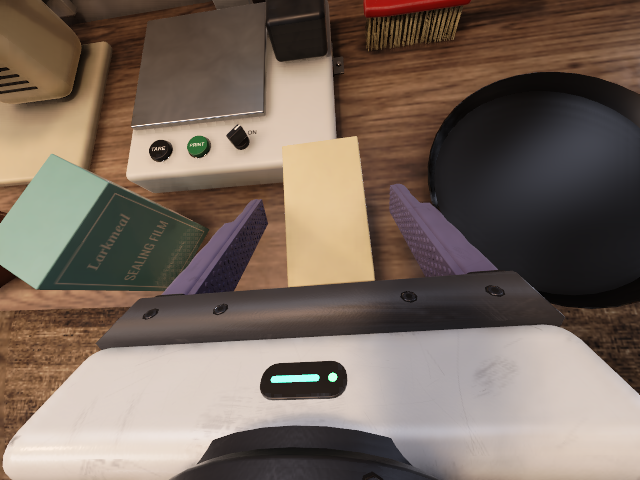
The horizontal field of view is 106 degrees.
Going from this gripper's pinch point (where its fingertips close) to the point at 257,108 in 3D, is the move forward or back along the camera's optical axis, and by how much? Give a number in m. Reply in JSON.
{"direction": "forward", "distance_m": 0.138}

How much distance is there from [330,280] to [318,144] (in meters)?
0.123

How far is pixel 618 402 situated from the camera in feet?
0.138

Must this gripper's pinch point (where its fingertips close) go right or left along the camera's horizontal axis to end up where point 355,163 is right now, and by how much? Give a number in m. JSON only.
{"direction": "right", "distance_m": 0.026}

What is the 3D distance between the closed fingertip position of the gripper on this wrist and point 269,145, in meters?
0.186

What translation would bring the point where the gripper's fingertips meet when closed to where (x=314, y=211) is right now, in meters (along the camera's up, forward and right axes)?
(-0.005, -0.001, -0.010)

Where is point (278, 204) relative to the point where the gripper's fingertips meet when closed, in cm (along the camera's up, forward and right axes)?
(2.7, 17.8, -7.2)

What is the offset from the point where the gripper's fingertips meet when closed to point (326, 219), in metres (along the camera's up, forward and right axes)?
(-0.013, -0.004, 0.000)

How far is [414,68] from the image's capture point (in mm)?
410

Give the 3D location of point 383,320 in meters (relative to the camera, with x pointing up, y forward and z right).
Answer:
(-0.022, 0.065, 0.017)

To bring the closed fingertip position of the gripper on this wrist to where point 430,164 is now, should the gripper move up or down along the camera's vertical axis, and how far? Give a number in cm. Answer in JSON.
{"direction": "up", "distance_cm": 7.9}

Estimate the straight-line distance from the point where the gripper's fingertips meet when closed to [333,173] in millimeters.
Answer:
30

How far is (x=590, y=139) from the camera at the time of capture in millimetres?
346

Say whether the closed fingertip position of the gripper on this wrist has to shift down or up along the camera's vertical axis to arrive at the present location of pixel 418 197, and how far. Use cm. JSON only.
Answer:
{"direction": "up", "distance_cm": 3.4}

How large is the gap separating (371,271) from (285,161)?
12.4 cm

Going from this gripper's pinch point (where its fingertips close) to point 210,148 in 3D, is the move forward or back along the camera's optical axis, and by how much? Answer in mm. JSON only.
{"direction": "forward", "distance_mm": 142}

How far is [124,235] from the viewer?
25.9 cm

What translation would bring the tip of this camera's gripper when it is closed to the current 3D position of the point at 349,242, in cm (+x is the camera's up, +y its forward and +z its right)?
(-3.2, -1.1, 1.9)

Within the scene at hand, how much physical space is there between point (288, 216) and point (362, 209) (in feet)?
0.207

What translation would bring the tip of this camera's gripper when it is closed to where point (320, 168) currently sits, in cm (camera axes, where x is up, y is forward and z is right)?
(3.4, 0.7, -0.5)
